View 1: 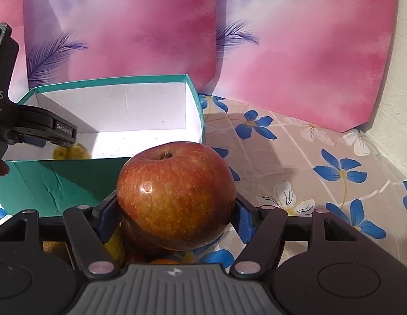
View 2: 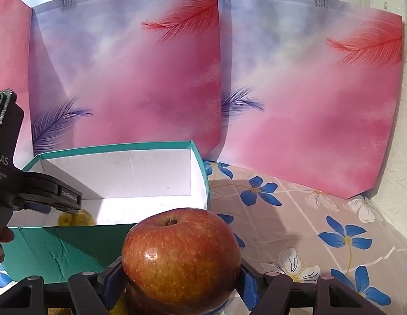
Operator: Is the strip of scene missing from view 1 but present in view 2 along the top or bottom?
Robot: Top.
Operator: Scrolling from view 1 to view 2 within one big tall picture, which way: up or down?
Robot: Up.
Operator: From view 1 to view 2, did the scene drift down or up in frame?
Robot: Down.
